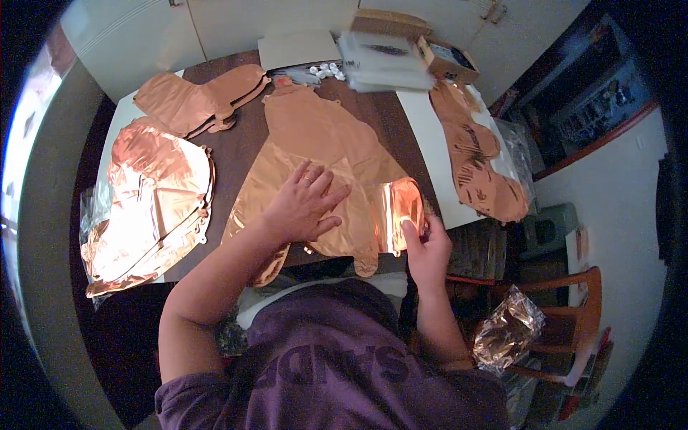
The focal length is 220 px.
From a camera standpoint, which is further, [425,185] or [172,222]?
[425,185]

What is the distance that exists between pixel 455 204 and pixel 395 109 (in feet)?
0.83

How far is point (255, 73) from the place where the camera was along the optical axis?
0.43 meters

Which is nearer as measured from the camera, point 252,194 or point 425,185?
point 252,194

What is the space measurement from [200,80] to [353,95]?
0.40 m

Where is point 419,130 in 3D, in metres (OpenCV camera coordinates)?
(0.184, -0.179, 0.458)

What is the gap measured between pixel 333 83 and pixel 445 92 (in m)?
0.31

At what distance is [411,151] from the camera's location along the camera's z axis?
441 mm

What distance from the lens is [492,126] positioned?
505mm

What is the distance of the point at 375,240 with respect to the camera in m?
0.38

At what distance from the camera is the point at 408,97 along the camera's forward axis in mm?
477

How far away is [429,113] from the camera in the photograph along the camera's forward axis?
0.47 metres

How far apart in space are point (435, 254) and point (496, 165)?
37.4 cm

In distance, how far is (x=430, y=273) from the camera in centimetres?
30.1

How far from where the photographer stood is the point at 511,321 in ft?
1.92

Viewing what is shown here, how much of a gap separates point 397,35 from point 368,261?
0.65m

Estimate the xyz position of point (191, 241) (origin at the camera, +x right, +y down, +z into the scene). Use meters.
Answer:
(-0.263, 0.060, 0.326)

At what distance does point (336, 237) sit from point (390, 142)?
8.89 inches

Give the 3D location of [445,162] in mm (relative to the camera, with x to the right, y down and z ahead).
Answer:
(239, -103, 447)

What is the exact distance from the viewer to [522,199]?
0.45 metres
